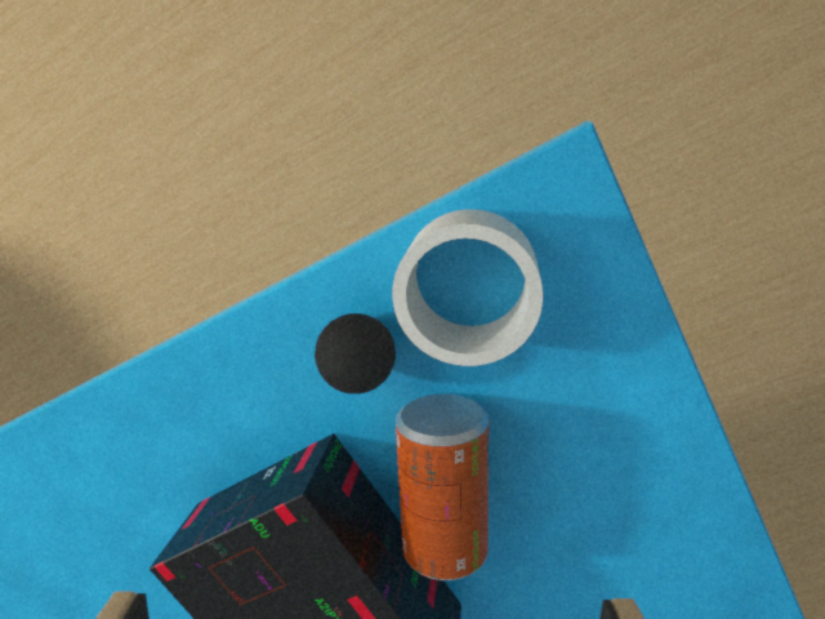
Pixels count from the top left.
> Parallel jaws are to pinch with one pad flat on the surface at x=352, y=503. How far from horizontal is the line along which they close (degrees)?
approximately 0°
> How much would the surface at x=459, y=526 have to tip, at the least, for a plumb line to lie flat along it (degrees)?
approximately 65°
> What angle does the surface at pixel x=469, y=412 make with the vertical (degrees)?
approximately 0°
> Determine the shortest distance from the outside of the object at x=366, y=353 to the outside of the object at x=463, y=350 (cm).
approximately 1.8 cm
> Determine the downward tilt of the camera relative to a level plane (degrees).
approximately 68°
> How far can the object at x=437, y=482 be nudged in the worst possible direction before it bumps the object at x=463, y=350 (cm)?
approximately 4.5 cm
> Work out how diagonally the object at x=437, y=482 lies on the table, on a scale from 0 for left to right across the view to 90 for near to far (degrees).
approximately 88°
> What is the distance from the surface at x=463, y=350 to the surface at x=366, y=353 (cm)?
approximately 6.3 cm
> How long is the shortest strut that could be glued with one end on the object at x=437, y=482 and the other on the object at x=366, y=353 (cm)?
approximately 2.5 cm
